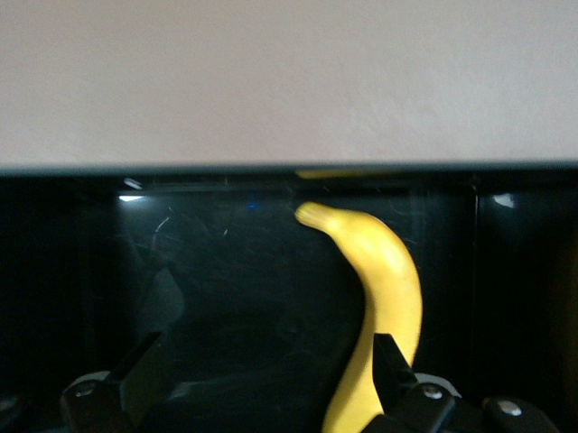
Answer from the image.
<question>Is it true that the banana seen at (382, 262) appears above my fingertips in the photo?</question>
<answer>Yep.</answer>
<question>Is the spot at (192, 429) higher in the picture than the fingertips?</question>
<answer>Nope.</answer>
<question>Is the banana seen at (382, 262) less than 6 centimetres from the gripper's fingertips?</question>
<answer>Nope.</answer>
